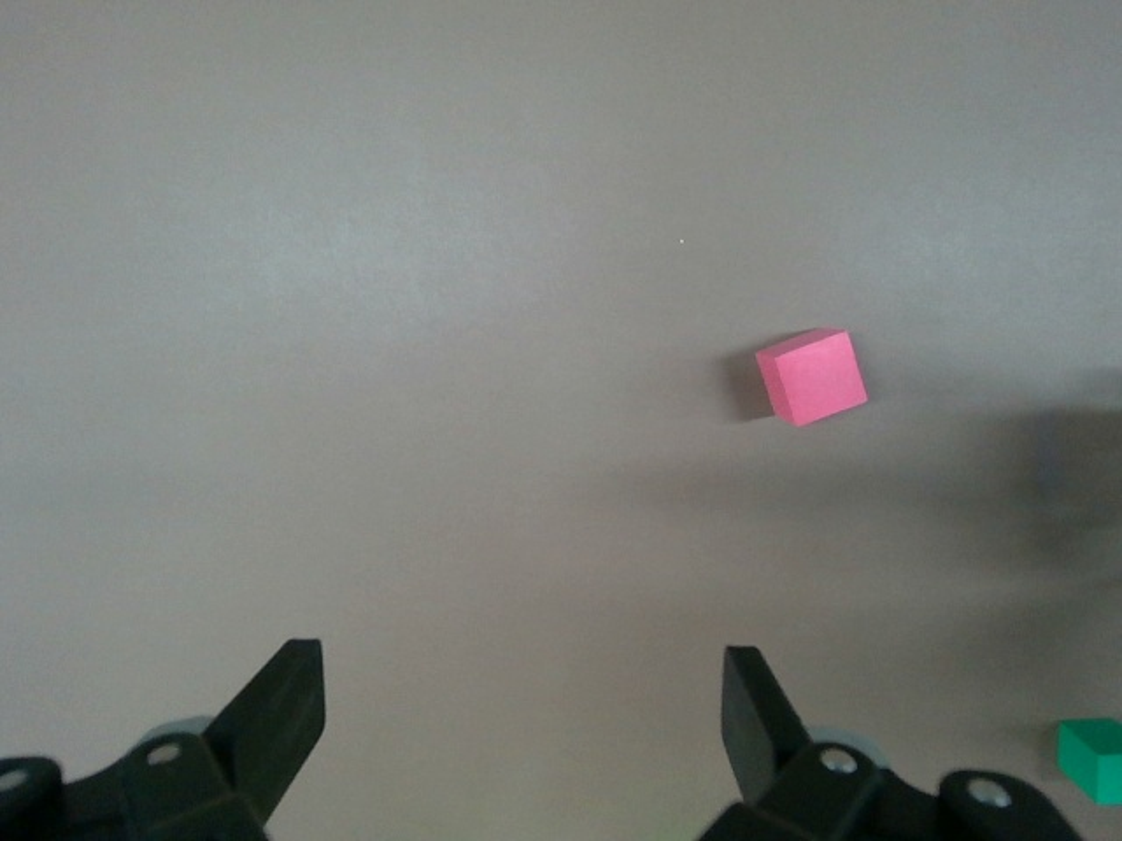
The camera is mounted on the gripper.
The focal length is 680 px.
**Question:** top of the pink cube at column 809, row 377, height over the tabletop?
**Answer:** Its top is 6.0 cm up.

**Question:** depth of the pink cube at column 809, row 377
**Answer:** It's about 53.2 cm away.

